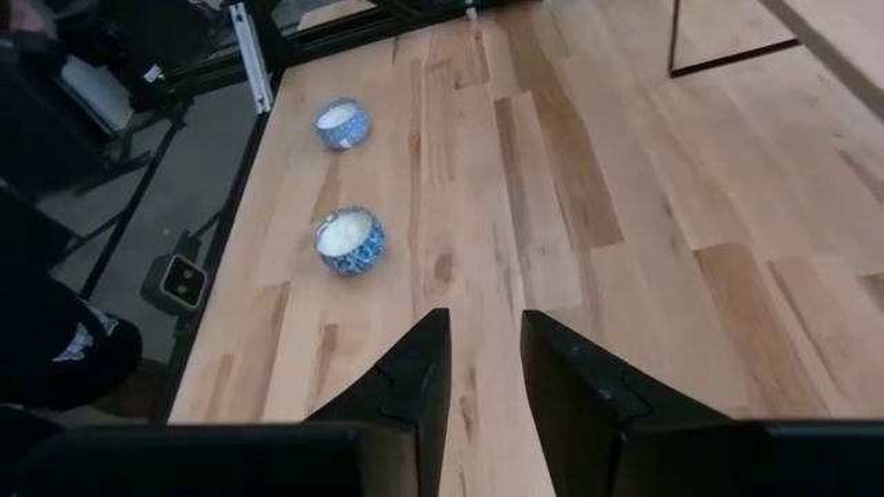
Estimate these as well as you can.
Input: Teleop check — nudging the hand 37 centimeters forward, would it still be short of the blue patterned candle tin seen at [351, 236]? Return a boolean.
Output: False
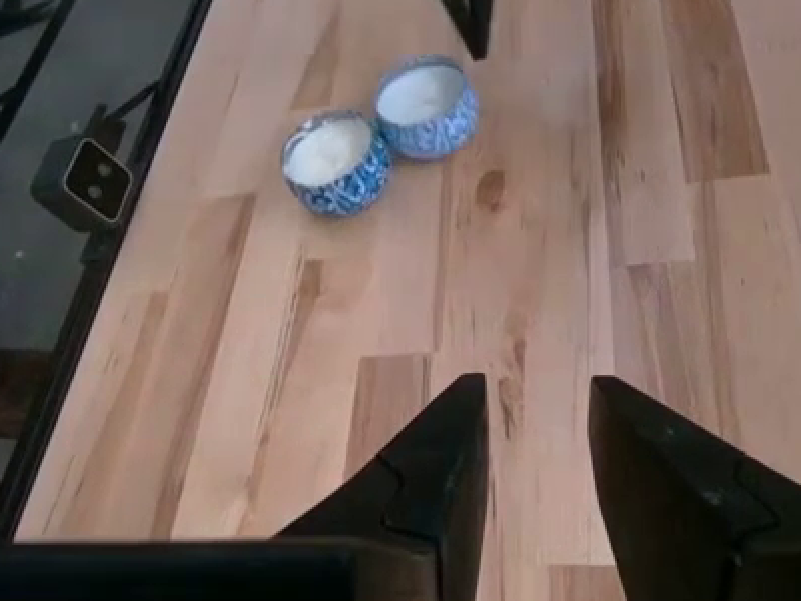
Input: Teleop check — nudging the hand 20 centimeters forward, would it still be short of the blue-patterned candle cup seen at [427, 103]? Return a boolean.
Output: True
